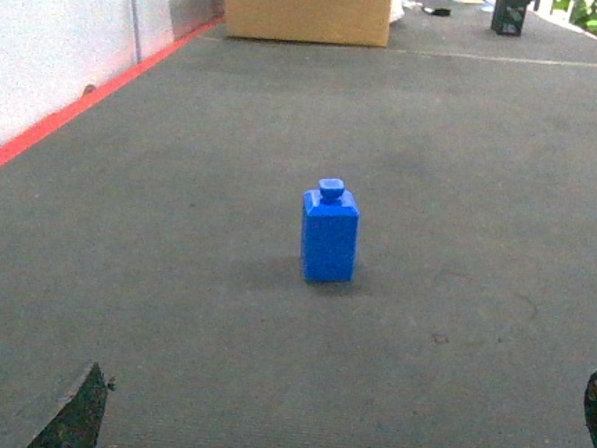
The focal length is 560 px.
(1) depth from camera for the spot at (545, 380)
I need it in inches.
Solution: 16.1
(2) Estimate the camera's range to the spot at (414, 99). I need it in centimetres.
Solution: 110.5
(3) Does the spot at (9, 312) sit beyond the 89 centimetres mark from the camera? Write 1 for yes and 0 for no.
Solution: 0
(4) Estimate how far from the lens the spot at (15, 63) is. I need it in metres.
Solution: 0.856
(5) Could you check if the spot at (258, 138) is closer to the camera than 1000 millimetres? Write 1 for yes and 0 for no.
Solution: 1
